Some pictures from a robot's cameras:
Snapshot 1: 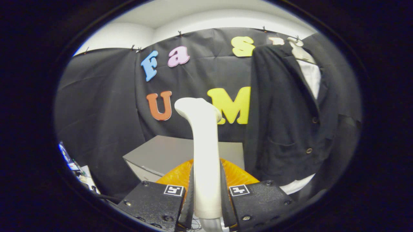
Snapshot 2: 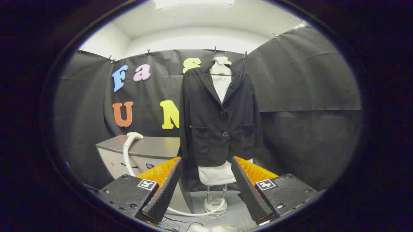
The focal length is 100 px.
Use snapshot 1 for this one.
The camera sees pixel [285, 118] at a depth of 23.7 cm.
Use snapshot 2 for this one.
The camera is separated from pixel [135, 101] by 85.1 cm.
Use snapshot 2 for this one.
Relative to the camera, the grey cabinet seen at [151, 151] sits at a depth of 40.4 cm.
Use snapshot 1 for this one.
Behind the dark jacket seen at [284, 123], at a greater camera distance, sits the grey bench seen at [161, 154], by 15.8 cm.
